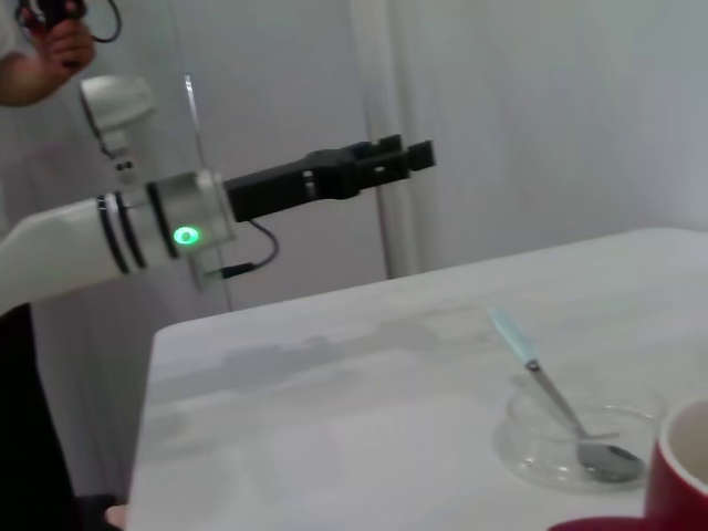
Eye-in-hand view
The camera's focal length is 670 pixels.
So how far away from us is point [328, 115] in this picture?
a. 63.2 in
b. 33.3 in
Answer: a
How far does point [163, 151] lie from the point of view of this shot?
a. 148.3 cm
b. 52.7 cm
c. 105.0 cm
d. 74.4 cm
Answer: a
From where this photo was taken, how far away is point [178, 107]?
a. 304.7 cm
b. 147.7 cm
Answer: b
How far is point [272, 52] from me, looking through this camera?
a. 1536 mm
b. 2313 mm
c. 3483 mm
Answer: a
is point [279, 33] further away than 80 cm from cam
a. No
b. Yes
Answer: b
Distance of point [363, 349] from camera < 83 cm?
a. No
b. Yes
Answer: b
